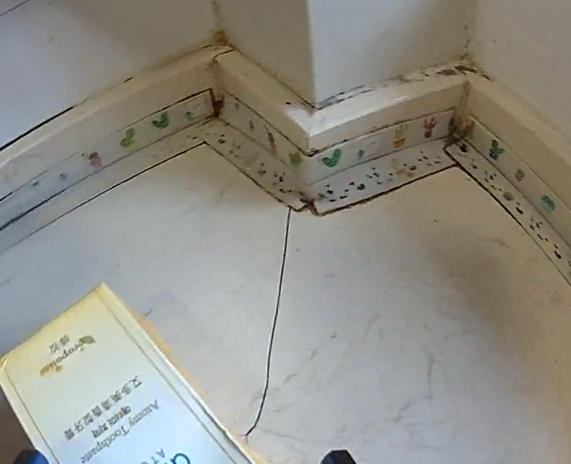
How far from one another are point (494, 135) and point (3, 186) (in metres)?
0.263

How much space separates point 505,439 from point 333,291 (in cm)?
9.4

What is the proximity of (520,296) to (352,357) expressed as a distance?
8.7 centimetres

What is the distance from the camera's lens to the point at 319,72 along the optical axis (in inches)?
7.01

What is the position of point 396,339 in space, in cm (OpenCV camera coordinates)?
(4.5, 4.0, 16.6)

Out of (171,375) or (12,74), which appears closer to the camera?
(171,375)

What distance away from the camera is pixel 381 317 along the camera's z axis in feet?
0.565

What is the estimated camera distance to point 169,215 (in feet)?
0.690

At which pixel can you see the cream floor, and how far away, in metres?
[467, 348], 0.163 metres

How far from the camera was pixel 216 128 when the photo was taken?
0.799 feet

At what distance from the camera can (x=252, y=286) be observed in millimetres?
182

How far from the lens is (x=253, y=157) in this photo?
0.743 feet

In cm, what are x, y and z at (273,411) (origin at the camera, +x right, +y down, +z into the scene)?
(-0.3, 6.5, 15.0)

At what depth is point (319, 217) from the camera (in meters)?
0.204

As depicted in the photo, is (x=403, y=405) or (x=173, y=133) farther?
(x=173, y=133)

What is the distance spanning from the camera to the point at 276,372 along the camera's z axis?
0.159 metres

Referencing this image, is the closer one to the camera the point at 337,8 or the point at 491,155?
the point at 337,8

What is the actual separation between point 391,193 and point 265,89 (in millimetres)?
78
